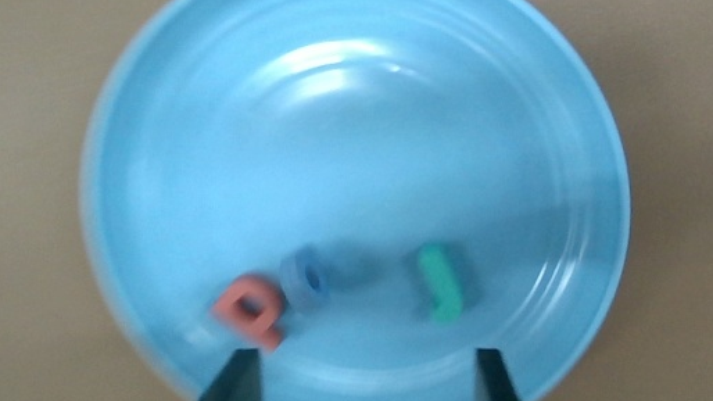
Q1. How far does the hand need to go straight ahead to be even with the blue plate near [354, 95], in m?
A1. 0.046 meters

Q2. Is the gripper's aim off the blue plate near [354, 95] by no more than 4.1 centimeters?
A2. No

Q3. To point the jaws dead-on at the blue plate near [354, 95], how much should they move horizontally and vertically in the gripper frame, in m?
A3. Left 0.007 meters, up 0.087 meters

